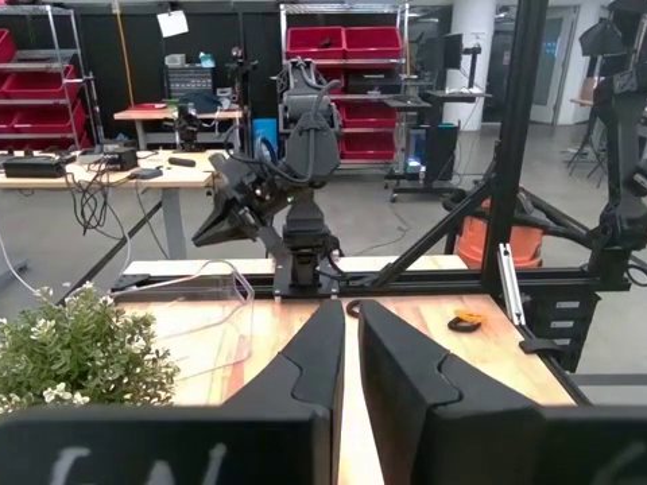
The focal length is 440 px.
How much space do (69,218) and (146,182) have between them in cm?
218.7

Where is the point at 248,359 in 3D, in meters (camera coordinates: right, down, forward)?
(-0.117, 0.182, 0.675)

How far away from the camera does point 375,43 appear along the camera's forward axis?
4440mm

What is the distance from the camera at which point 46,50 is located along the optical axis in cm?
424.7

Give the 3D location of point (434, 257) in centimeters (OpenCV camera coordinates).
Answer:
(25.4, 3.6, 100.8)

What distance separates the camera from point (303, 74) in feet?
2.295

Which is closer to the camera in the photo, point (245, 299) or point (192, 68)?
point (245, 299)

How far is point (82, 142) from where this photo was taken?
452.8cm

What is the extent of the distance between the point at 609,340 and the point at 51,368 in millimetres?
2469

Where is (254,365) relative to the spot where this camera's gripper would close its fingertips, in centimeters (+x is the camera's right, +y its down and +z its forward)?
(-11.4, 16.8, 55.2)

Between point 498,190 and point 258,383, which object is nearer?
point 258,383

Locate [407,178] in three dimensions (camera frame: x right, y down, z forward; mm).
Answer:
(827, -631, 4340)

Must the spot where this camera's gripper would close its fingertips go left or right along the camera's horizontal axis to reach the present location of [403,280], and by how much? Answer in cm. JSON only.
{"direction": "right", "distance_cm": 15.4}

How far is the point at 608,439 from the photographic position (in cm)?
3.5

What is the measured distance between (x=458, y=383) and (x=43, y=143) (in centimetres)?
540.4

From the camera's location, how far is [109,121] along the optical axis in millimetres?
4566

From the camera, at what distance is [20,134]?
14.432 feet

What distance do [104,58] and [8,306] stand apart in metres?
2.948

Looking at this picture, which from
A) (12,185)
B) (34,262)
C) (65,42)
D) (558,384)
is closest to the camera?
(558,384)

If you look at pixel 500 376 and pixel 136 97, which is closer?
pixel 500 376

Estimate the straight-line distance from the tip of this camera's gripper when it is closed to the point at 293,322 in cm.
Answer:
67.3

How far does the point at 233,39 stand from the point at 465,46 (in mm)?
2283

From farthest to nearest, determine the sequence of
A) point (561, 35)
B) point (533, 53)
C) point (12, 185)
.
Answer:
1. point (561, 35)
2. point (12, 185)
3. point (533, 53)

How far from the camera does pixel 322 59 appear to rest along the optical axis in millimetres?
4372

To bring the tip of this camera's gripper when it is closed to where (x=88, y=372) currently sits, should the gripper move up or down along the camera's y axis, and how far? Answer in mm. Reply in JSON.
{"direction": "down", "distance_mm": 97}

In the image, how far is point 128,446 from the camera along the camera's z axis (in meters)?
0.035

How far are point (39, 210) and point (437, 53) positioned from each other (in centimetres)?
399.0
